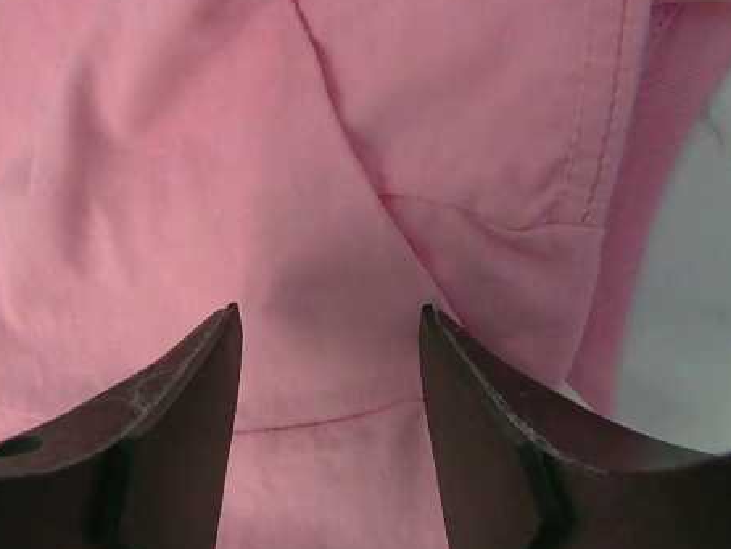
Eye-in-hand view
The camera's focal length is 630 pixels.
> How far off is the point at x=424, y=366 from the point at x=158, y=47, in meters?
Roughly 0.102 m.
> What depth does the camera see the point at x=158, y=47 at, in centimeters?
Depth: 15.3 cm.
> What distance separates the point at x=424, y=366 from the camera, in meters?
Looks like 0.147 m.
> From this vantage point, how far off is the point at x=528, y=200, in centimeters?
I'd say 13.9 cm.
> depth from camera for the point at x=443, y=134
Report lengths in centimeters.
That's 14.3 cm.
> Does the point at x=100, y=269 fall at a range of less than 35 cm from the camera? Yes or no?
Yes.
